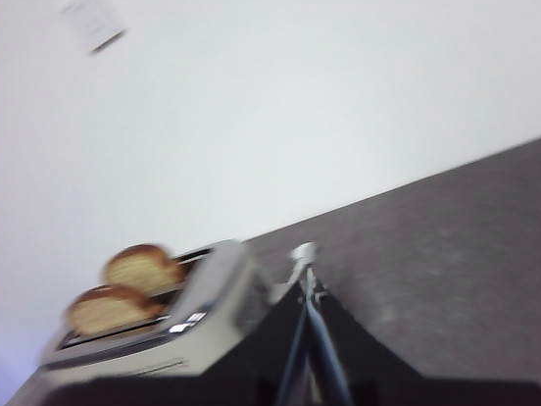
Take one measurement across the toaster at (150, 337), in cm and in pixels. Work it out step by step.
Real size: about 21.5 cm
Opposite edges: (79, 381), (261, 271)
Size in pixels = sqrt((261 - 79)^2 + (381 - 271)^2) = 213 px
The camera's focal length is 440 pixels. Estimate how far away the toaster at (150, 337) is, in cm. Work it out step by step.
Distance = focal length * real size / size in pixels = 440 * 21.5 / 213 = 44.4 cm
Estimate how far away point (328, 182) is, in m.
0.883
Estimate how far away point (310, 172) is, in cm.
88.1
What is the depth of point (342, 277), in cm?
67.5
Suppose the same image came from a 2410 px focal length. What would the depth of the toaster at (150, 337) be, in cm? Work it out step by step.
Distance = focal length * real size / size in pixels = 2410 * 21.5 / 213 = 243.3 cm
